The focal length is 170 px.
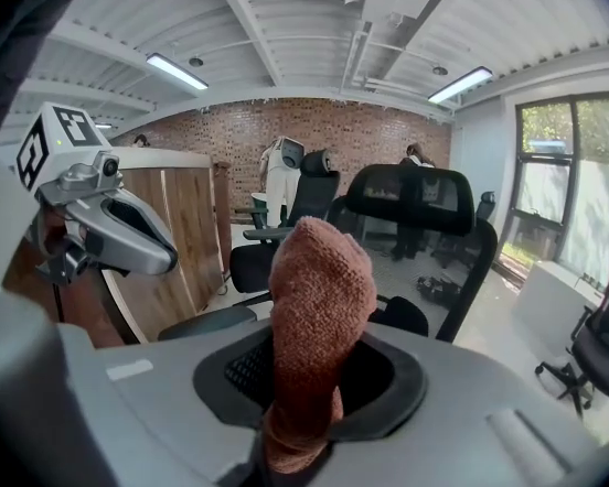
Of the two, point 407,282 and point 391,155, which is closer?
point 407,282

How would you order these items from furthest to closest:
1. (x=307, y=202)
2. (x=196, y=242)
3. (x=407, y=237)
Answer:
(x=307, y=202) → (x=196, y=242) → (x=407, y=237)

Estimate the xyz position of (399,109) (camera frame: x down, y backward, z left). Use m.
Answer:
(-2.484, -2.274, -1.751)

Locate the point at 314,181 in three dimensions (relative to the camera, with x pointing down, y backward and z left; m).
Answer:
(-0.395, -1.011, -0.064)

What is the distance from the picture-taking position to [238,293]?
137.1 centimetres

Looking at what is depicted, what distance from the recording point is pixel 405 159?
173.2cm

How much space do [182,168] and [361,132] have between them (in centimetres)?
292.8

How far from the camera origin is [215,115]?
2.52m

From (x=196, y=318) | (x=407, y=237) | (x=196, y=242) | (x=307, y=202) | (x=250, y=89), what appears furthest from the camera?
(x=250, y=89)

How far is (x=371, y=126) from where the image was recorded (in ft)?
8.06

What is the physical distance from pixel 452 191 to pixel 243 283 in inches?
35.85

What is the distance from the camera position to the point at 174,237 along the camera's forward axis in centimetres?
70.2

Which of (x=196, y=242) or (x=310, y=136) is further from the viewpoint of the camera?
(x=310, y=136)

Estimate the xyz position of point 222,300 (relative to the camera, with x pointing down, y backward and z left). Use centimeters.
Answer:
(46.7, -126.8, 67.3)

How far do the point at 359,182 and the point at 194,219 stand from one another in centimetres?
86.0

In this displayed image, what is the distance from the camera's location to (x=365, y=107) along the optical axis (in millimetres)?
2337

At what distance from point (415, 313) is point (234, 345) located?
454 millimetres

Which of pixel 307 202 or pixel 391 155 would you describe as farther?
pixel 391 155

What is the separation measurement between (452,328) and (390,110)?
3533 mm

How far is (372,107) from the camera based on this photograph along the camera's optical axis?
232.3 cm

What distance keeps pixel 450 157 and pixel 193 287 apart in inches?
172.58

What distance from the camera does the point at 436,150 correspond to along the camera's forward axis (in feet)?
8.05

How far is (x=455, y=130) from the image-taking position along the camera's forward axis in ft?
7.08
